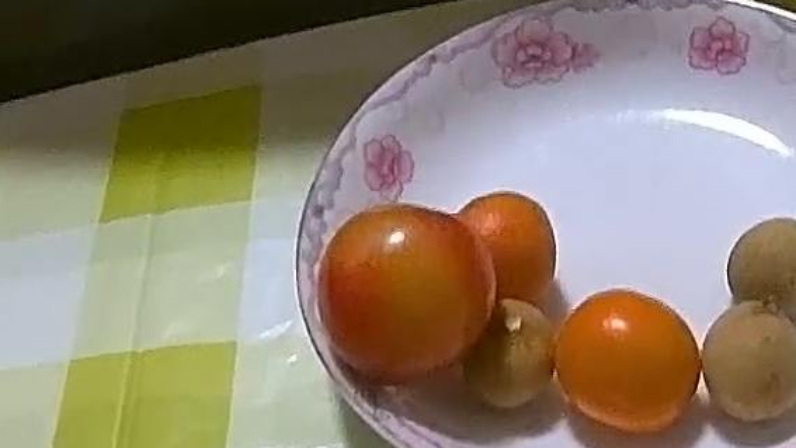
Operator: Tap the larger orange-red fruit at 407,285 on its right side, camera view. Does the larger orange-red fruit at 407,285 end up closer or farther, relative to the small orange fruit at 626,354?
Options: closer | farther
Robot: farther
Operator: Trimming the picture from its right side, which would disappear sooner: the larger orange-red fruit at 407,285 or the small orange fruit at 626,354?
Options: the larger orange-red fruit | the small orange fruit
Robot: the small orange fruit
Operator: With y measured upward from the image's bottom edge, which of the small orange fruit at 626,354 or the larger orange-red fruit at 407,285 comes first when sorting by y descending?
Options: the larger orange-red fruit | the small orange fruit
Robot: the larger orange-red fruit
